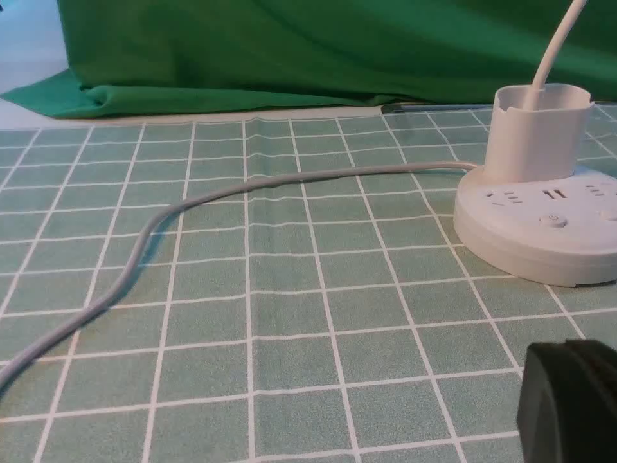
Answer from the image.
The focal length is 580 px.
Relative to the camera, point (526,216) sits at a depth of three hundred seventy-nine millimetres.
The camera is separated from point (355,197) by four hundred sixty-one millimetres.
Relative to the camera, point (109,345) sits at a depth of three hundred thirty millimetres.
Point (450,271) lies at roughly three hundred eighty-one millimetres from the camera.
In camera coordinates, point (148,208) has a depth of four hundred fifty-two millimetres.
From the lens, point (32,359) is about three hundred twenty-three millimetres away.
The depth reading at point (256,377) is three hundred nine millimetres.
